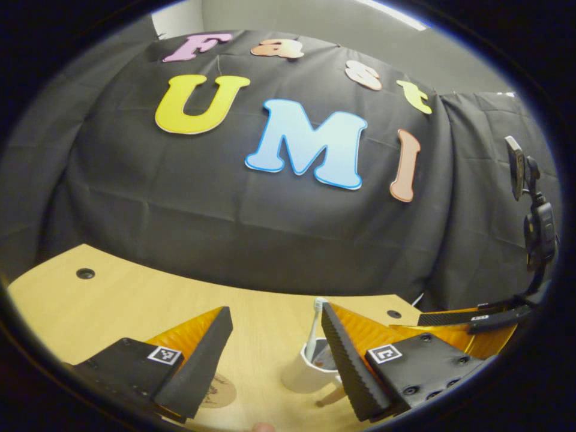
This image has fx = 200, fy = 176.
Estimate how far from the lens point 363,174 is. (Unit: centimeters) Leave out the unit.
64.3
How far does point 266,297 lie from the point of view of this shot (centimeters)? Leave out the unit.
50.5
How far off is point 175,349 from whoever took this picture (centimeters)? Leave out the unit.
6.4
please estimate depth for point 411,158
(Unit: centimeters) Leave out the unit.
64.6
depth of point 147,251
(Unit: centimeters) Leave out the unit.
51.7
What's the range from the camera to point 241,111 (centimeters)? Leave out the unit.
57.3
